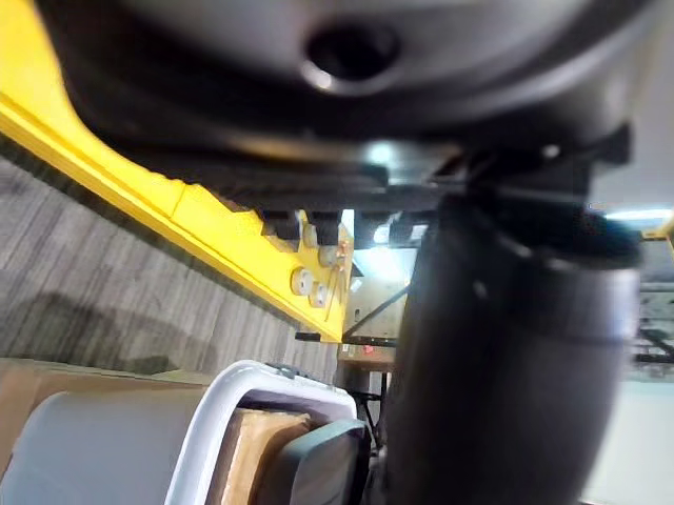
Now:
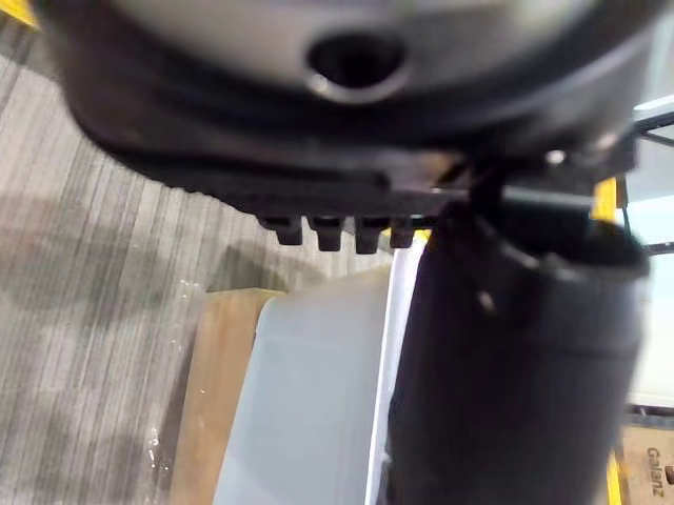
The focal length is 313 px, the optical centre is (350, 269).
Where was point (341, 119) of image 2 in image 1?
moved
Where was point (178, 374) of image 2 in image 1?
out of view
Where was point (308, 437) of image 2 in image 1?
out of view
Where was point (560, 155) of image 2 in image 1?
moved
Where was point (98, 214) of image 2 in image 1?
out of view
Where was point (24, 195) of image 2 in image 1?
out of view
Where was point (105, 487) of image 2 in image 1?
out of view
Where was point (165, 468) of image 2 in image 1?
out of view
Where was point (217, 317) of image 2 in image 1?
out of view
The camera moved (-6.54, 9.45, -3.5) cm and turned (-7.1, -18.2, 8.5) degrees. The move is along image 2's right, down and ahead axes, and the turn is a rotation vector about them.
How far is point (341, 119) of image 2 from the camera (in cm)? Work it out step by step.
Match in image 1: it moved, so can't triangulate
Depth by eye ≈ 4.4 cm
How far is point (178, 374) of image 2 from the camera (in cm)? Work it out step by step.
Match in image 1: out of view, so can't triangulate
Depth by eye ≈ 66.7 cm
